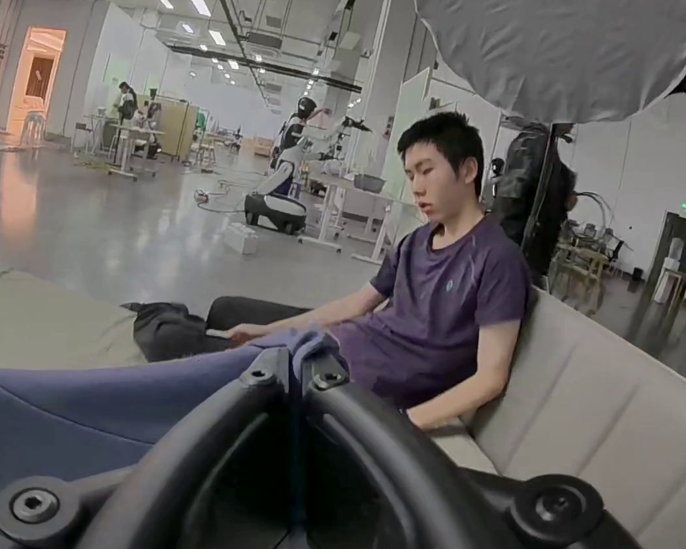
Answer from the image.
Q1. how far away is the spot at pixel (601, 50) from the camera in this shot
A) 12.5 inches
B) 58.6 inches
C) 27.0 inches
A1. C

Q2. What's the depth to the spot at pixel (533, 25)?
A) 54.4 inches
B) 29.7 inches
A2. B

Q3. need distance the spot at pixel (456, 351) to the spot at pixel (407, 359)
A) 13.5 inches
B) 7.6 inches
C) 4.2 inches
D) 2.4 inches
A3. C

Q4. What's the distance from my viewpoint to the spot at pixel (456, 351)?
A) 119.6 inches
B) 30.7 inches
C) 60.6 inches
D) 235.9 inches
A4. B

